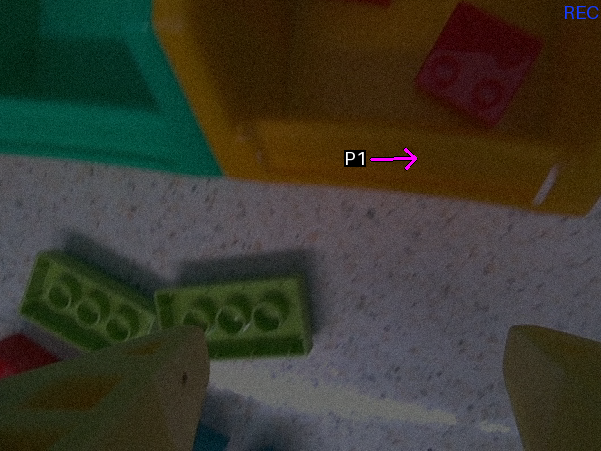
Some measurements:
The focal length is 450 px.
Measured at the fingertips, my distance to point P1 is 62 millimetres.
